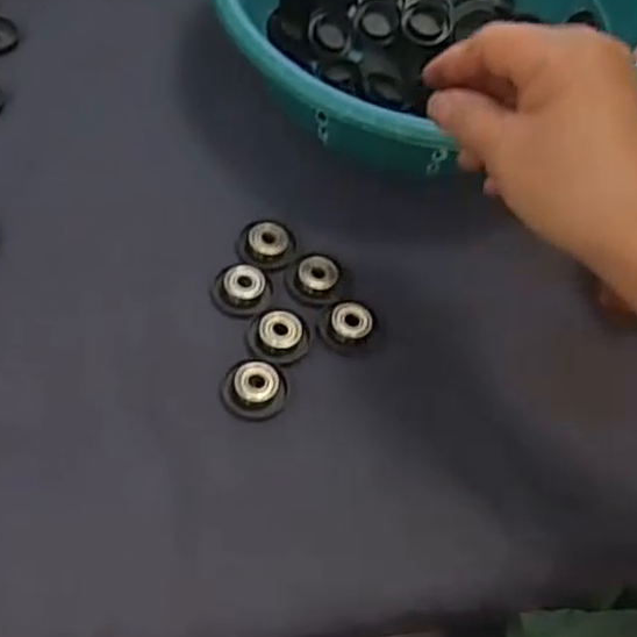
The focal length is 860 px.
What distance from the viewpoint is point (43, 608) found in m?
0.357

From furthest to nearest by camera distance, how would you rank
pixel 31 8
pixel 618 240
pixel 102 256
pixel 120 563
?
1. pixel 31 8
2. pixel 102 256
3. pixel 120 563
4. pixel 618 240

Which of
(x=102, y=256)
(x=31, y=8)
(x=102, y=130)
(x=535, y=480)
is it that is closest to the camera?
(x=535, y=480)

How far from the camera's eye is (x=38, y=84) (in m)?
0.524

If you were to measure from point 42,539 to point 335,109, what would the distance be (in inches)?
9.80

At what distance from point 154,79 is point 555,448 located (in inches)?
12.91

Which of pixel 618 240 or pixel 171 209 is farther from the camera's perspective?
pixel 171 209

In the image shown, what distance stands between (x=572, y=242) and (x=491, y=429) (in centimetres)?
13.9

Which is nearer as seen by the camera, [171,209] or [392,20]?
[171,209]

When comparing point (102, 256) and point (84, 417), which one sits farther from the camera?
point (102, 256)

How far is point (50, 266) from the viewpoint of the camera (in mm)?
451

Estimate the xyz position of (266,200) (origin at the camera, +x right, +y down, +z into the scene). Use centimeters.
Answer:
(-3.0, -6.9, 49.9)

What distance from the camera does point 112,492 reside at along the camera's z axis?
383 millimetres

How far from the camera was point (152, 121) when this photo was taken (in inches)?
20.47

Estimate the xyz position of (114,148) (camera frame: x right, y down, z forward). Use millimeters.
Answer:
(-120, -100, 504)

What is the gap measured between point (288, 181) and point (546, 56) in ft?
0.717

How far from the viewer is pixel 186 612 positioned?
1.190ft

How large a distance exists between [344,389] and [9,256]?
0.190 meters

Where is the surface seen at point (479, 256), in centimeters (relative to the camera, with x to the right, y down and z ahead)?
(8.8, -3.4, 47.2)

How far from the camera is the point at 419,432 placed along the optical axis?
430mm

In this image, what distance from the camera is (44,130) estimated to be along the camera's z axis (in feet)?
1.653

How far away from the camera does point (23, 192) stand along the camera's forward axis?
0.477m

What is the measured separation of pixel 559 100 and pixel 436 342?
6.70 inches
